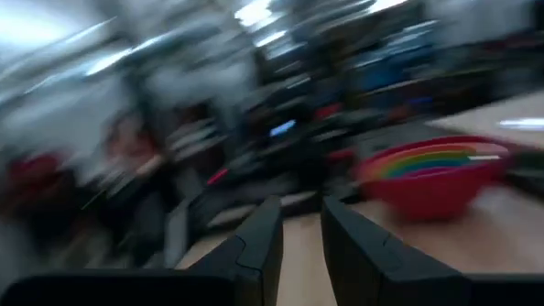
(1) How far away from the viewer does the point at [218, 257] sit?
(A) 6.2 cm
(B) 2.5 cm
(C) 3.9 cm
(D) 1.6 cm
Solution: A
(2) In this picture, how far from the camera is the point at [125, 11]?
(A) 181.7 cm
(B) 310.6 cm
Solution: B
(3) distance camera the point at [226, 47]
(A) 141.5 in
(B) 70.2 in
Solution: A
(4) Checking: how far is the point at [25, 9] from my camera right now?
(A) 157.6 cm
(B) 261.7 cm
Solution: B
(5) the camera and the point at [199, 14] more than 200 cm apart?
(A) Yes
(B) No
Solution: A
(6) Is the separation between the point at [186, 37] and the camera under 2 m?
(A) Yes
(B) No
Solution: B
